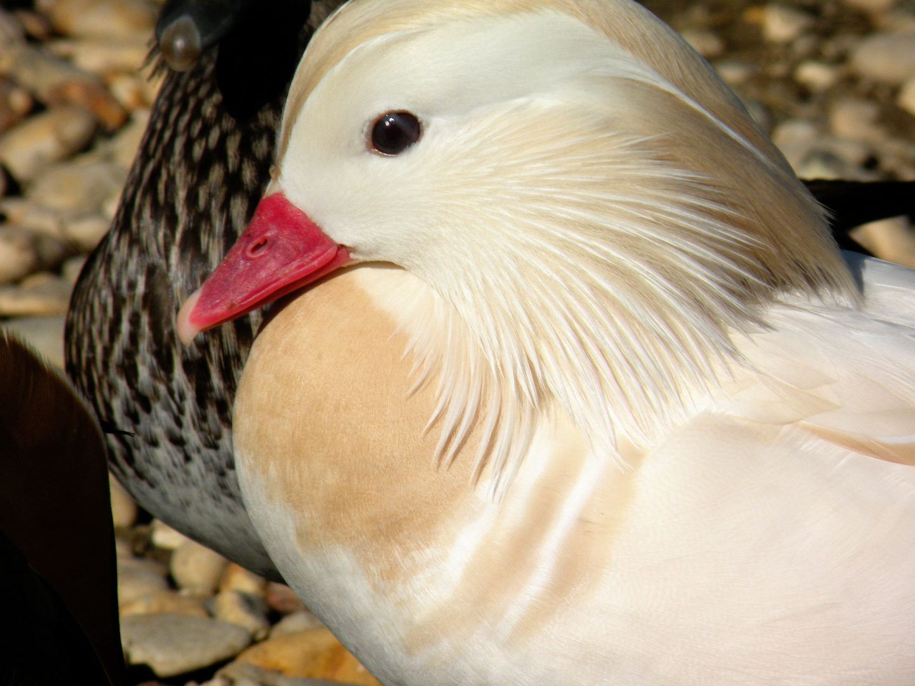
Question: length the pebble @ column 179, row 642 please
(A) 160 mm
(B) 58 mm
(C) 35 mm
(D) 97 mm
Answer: C

